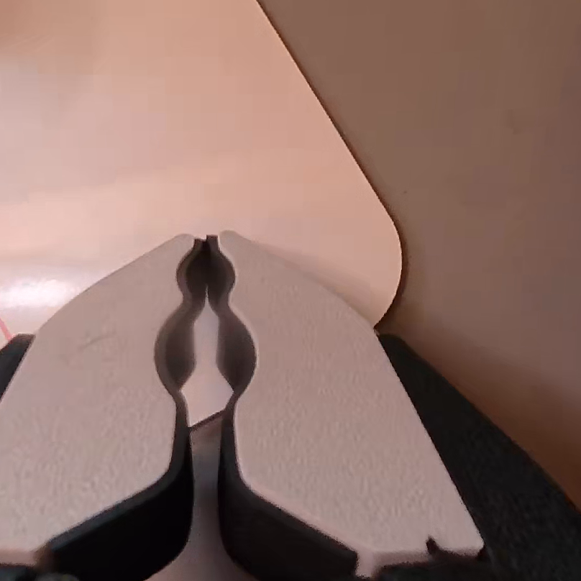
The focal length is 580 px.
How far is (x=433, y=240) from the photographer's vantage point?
0.14 meters

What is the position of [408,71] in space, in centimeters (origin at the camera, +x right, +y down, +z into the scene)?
(2.7, -5.4, 14.8)

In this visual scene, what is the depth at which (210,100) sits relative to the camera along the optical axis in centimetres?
15.2

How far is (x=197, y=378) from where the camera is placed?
145 millimetres

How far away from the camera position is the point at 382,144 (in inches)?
5.78

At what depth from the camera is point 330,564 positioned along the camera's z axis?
0.221 feet

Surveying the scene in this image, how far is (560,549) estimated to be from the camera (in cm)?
7.0

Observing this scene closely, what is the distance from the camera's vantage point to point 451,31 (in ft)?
0.48

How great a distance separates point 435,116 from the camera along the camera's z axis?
0.479 ft

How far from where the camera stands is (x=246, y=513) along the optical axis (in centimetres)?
7.0
